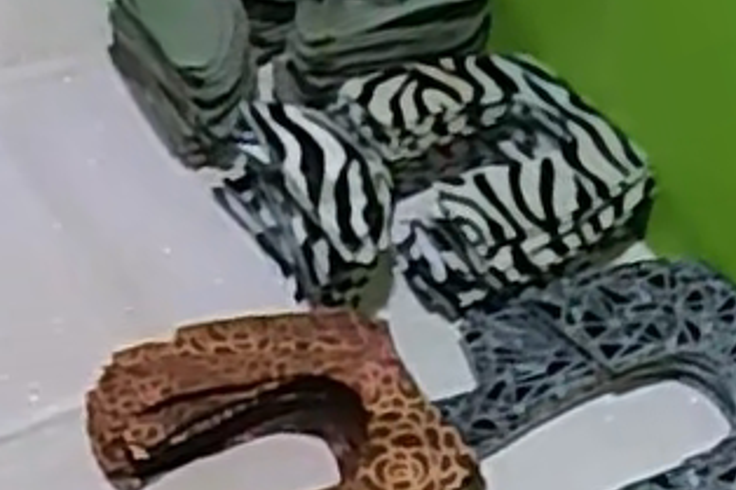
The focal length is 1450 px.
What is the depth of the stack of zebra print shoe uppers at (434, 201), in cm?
78.0
